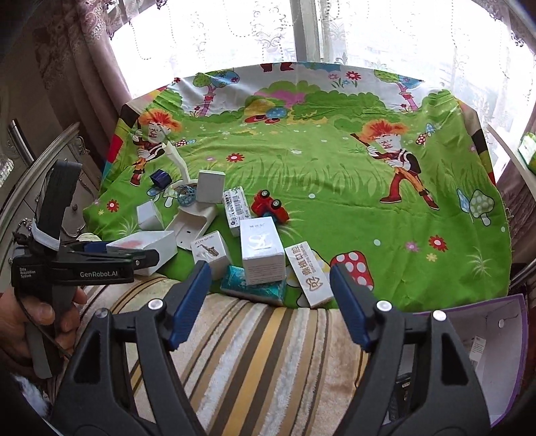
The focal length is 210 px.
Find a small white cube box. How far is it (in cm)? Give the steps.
Location: (211, 182)
Edge pixels: (208, 202), (212, 171)
Size in pixels = √((212 - 208)² + (202 - 171)²) = 31 px
Physical size ≈ 4.6 cm
Distance = focal length · physical size / size in pixels = 210 · 4.6 / 31 = 31.2 cm
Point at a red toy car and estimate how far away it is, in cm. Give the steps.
Location: (265, 206)
Edge pixels: (254, 196), (285, 221)
Size in pixels = √((285 - 254)² + (221 - 196)²) = 40 px
Physical size ≈ 5.7 cm
Distance = focal length · physical size / size in pixels = 210 · 5.7 / 40 = 29.9 cm
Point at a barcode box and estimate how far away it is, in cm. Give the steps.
Location: (237, 209)
Edge pixels: (225, 214), (248, 208)
Size in pixels = √((248 - 225)² + (214 - 208)²) = 24 px
Physical size ≈ 3.4 cm
Distance = focal length · physical size / size in pixels = 210 · 3.4 / 24 = 29.8 cm
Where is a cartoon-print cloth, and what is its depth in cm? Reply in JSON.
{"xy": [371, 159], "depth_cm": 36.6}
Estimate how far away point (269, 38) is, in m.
0.498
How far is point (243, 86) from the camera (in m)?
0.550
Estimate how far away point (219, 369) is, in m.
0.114
